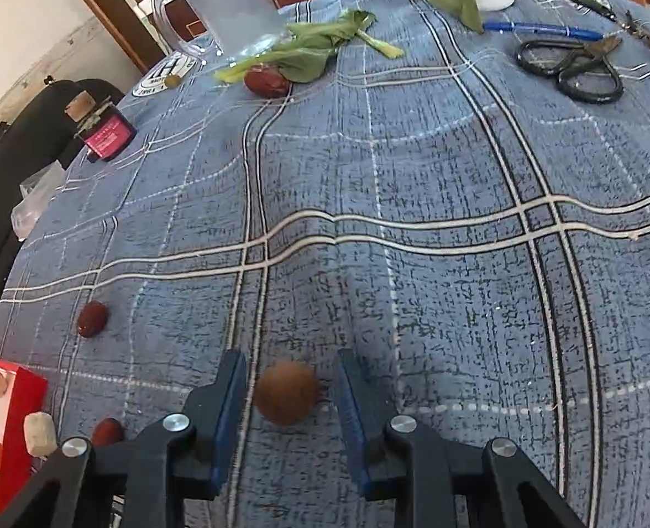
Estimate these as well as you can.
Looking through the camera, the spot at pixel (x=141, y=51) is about 1076 mm away.
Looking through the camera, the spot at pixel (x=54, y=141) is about 843 mm away.
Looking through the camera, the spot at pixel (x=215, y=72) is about 331 mm away.
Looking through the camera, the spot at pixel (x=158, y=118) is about 344 mm away.
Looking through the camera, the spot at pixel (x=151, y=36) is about 1069 mm away.
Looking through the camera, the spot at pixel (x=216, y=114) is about 281 mm away.
